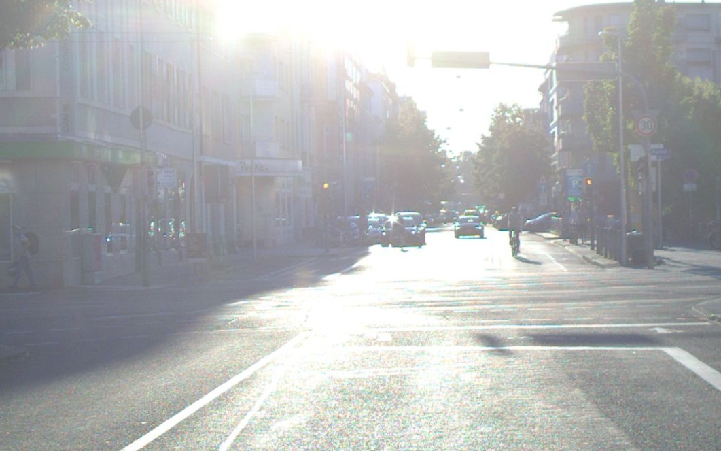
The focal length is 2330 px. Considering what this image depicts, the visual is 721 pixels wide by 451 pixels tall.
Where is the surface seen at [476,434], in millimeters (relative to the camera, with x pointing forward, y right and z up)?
(16692, 827, -1488)

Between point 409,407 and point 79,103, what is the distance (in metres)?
41.1

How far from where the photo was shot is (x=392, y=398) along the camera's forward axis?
1983 centimetres

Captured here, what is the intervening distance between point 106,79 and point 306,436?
48.7 metres

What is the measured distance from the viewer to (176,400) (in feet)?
66.6

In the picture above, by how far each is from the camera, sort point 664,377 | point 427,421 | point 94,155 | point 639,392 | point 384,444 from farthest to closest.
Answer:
point 94,155 > point 664,377 > point 639,392 > point 427,421 > point 384,444

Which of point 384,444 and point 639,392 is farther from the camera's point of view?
point 639,392

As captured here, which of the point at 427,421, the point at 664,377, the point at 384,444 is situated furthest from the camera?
the point at 664,377

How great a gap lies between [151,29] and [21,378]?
48118 mm

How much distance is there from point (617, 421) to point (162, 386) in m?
6.21

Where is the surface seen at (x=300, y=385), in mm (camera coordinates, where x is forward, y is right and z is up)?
(21843, -568, -1486)

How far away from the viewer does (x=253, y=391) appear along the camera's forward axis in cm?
2085

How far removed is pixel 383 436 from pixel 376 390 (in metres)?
4.21

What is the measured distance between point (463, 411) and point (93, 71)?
135 ft

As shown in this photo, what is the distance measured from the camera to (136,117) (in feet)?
225

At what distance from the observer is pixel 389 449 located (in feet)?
51.1

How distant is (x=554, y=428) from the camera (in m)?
17.2

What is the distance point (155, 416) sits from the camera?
1863cm

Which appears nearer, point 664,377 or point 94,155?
point 664,377

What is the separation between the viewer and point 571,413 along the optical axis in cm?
1849

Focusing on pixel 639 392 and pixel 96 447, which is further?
pixel 639 392

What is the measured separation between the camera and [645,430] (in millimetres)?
17024

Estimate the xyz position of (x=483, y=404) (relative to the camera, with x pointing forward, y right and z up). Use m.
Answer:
(19.38, 1.02, -1.48)
